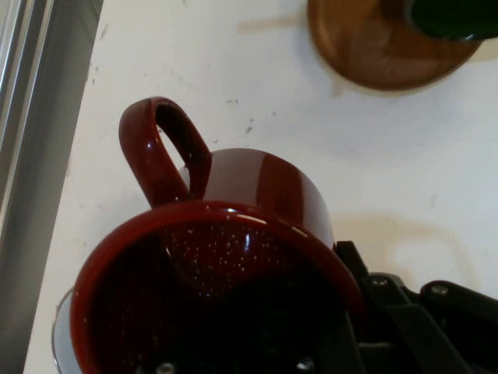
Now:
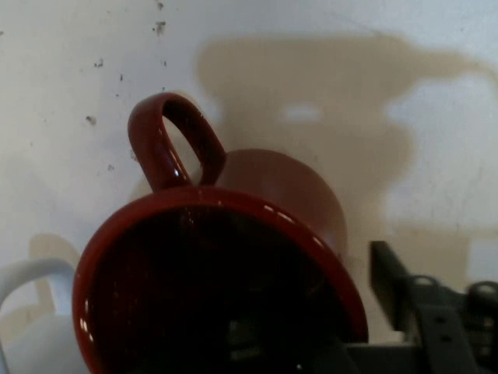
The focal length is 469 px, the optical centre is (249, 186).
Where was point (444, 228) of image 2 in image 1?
[370, 255]
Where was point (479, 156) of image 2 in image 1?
[391, 217]
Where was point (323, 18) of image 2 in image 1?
[322, 137]
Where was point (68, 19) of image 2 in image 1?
[202, 119]
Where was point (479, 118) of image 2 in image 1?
[392, 197]
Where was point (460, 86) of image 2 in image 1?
[383, 180]
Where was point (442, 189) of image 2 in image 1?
[370, 232]
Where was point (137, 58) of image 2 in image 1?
[230, 142]
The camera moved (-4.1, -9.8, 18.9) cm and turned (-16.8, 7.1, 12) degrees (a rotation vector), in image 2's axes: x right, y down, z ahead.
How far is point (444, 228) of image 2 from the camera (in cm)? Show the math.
Match in image 1: (370, 255)
Lens distortion: small
Corrected for the turn = (370, 255) rotated by (16.8, -7.1, -12) degrees = (307, 97)
Disparity in x = 307 - 444 = -137 px
Pixels from centre = 307 - 249 = 58 px
Depth = (focal length * move right - pixels from centre * move ahead) / disparity = (469 * (-4.1) - 58 * 18.9) / (-137) = (-1922.9 - 1096.2) / (-137) = -3019.1 / (-137) = 22.0 cm
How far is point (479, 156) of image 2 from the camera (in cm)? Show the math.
Match in image 1: (391, 217)
Lens distortion: small
Corrected for the turn = (391, 217) rotated by (16.8, -7.1, -12) degrees = (322, 55)
Disparity in x = 322 - 479 = -157 px
Pixels from centre = 322 - 249 = 73 px
Depth = (focal length * move right - pixels from centre * move ahead) / disparity = (469 * (-4.1) - 73 * 18.9) / (-157) = (-1922.9 - 1379.7) / (-157) = -3302.6 / (-157) = 21.0 cm
